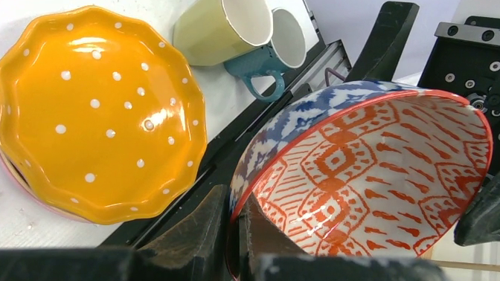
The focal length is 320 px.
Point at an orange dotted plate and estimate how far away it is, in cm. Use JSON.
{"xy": [100, 129], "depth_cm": 29.2}
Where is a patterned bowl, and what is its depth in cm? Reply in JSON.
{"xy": [362, 167], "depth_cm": 17.3}
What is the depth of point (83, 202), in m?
0.272
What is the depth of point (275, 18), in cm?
42.6
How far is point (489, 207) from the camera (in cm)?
12.4
